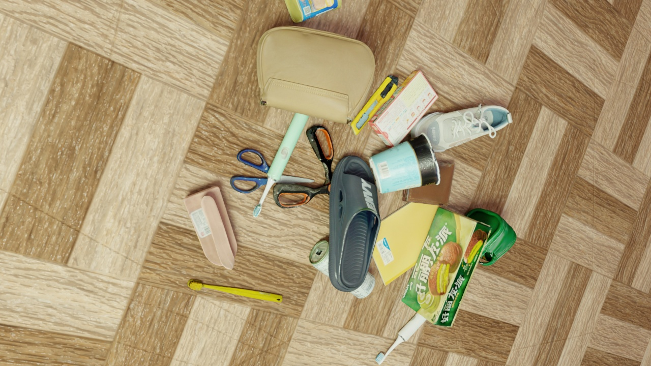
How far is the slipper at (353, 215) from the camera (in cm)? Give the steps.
Opposite edges: (354, 155), (352, 291)
True size across the view ≈ 26.4 cm
Size in pixels = √((354 - 352)² + (291 - 155)²) = 136 px
Focal length ≈ 470 px
Depth = focal length × true size / size in pixels = 470 × 26.4 / 136 = 91.2 cm
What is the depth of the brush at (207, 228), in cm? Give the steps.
Opposite edges: (203, 190), (229, 269)
True size across the view ≈ 14.6 cm
Size in pixels = √((229 - 203)² + (269 - 190)²) = 83 px
Depth = focal length × true size / size in pixels = 470 × 14.6 / 83 = 82.7 cm
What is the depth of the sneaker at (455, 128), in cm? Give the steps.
Opposite edges: (412, 137), (508, 110)
True size across the view ≈ 21.9 cm
Size in pixels = √((508 - 412)² + (137 - 110)²) = 100 px
Depth = focal length × true size / size in pixels = 470 × 21.9 / 100 = 102.9 cm
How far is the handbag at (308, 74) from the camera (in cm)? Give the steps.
Opposite edges: (256, 74), (374, 74)
True size across the view ≈ 20.5 cm
Size in pixels = 374 - 256 = 118 px
Depth = focal length × true size / size in pixels = 470 × 20.5 / 118 = 81.7 cm
